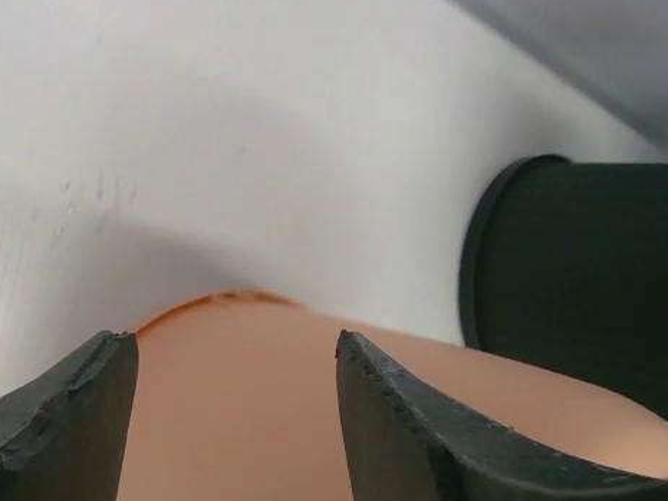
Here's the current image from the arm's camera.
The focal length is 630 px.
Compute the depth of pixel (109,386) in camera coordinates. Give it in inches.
4.5 inches
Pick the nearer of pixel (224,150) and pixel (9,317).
pixel (9,317)
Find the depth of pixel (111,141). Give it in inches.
13.3 inches
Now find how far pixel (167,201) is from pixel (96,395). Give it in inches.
10.6 inches
